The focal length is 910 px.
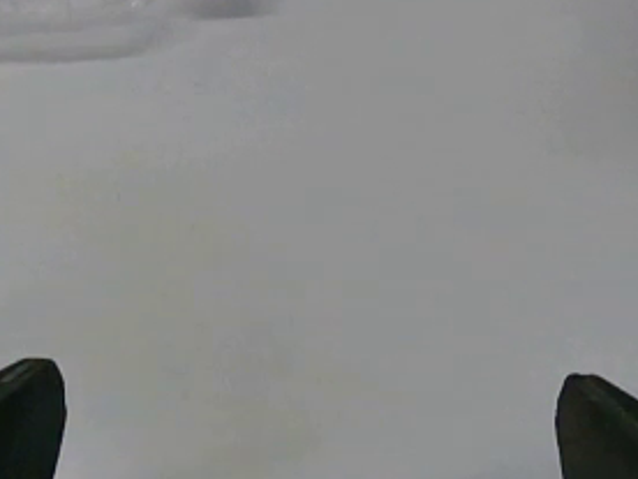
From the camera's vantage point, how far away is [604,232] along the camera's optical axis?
36.7cm

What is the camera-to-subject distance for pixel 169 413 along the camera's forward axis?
29.3 cm

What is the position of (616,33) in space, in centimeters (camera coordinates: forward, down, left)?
(40.6, -9.1, -13.2)

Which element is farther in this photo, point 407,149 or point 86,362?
point 407,149

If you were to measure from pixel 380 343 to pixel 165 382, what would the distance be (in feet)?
0.253

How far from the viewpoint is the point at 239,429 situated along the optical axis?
0.298 meters

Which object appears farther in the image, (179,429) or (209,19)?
(209,19)

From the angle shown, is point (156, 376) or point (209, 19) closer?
point (156, 376)

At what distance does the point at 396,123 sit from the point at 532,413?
0.400 ft

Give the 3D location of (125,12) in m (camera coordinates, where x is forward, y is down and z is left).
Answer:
(0.340, -0.083, 0.071)

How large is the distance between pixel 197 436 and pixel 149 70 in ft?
0.438

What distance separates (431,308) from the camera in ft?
1.092

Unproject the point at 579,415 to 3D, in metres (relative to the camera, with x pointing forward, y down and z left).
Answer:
(0.136, 0.027, -0.040)

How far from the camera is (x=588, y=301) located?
35.3 cm

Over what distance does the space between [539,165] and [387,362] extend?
110 millimetres

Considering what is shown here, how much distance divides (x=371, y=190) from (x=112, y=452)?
0.439ft

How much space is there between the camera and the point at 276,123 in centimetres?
34.2

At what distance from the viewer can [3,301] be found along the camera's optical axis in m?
0.291

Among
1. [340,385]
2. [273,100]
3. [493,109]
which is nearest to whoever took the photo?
[340,385]

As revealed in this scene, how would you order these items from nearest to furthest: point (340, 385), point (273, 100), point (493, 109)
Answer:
point (340, 385) → point (273, 100) → point (493, 109)

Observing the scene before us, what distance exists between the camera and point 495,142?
14.45 inches

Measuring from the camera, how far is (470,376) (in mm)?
327

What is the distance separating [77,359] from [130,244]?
43 mm
